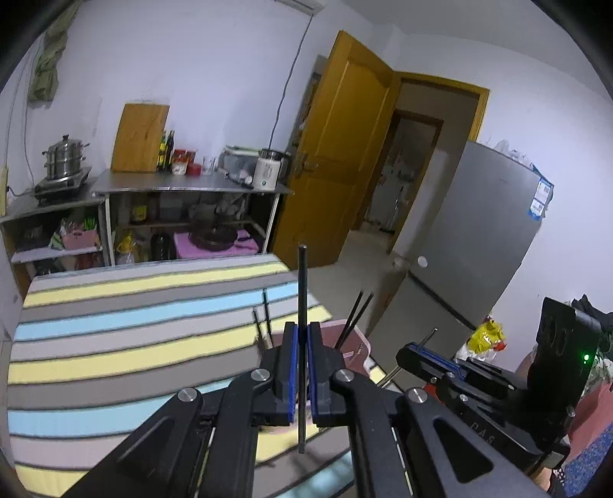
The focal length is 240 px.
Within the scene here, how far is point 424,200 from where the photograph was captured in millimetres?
2628

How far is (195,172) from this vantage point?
127.7cm

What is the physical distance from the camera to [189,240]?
136.5 centimetres

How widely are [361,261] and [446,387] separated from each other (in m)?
2.590

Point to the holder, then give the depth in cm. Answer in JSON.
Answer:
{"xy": [358, 343], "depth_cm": 32.8}

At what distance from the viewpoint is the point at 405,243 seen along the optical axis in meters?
2.951

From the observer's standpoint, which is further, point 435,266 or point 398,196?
point 398,196

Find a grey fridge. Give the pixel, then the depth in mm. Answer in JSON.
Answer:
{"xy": [487, 238], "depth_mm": 809}

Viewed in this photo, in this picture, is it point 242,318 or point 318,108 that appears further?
point 318,108

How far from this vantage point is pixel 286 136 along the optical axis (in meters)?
1.641

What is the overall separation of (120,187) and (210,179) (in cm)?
56.0

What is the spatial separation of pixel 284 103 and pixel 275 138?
29.1 centimetres

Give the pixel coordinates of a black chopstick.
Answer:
[302, 283]

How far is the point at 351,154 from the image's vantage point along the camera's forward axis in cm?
165.6

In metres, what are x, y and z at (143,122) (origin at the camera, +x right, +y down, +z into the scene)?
(-0.961, -0.864, 0.956)

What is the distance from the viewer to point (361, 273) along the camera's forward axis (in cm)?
238.1

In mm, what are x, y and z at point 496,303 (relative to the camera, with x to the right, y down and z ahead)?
(1126, 214, 1020)

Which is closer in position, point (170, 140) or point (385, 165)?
point (170, 140)

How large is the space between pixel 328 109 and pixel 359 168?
62.7 cm

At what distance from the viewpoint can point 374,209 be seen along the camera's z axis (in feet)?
11.915
